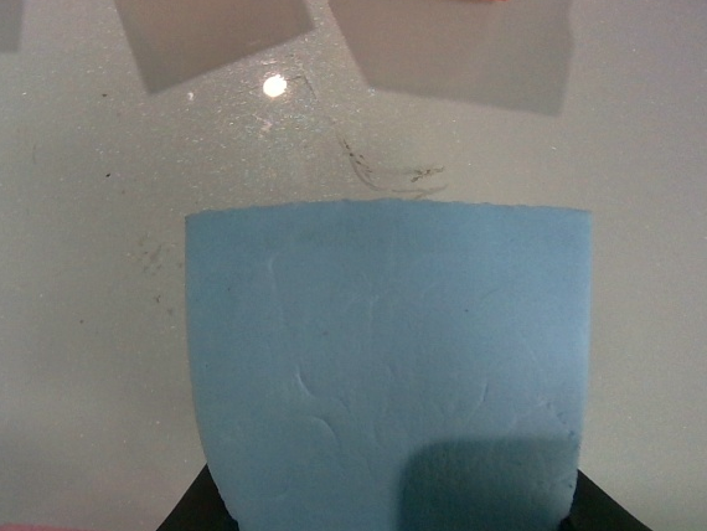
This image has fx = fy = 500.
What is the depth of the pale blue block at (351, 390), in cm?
6.9
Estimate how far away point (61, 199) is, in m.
0.168
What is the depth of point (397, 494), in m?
0.066
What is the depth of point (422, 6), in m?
0.158
